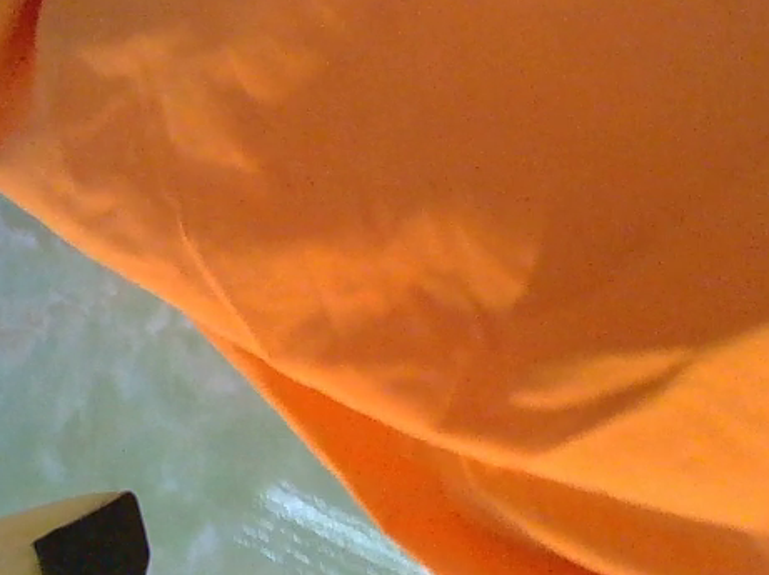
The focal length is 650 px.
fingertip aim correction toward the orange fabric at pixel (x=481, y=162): right: 0.2 inches, up: 0.9 inches
